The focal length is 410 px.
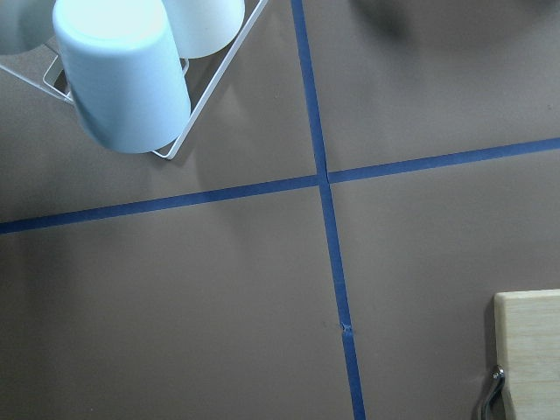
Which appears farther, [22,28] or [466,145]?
[466,145]

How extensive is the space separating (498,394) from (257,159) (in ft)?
0.963

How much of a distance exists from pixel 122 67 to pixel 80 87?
0.031 meters

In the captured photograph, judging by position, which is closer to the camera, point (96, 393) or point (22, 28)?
point (22, 28)

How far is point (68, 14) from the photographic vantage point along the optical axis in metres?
0.214

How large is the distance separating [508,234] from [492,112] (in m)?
0.108

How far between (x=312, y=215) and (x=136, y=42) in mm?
204

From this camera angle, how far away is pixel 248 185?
0.366m

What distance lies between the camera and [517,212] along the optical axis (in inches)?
14.08

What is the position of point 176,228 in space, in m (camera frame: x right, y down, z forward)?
(-0.094, 0.015, 0.367)

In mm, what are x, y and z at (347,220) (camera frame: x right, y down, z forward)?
(60, 8, 363)

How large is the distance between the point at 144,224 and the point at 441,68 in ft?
0.981

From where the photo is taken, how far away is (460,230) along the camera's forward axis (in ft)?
1.179

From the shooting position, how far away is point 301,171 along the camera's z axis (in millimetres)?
364

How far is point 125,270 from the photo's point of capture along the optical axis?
36.9 centimetres

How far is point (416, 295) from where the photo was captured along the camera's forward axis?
14.19 inches

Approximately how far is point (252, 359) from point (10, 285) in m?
0.231

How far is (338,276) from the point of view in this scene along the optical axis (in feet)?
1.191

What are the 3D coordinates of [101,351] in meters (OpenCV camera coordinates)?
(-0.162, 0.126, 0.369)

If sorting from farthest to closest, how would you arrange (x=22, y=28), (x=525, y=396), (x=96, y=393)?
1. (x=96, y=393)
2. (x=525, y=396)
3. (x=22, y=28)

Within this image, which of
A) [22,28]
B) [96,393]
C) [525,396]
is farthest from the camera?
[96,393]

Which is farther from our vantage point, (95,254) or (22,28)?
(95,254)

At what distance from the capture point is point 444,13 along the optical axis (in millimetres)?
360
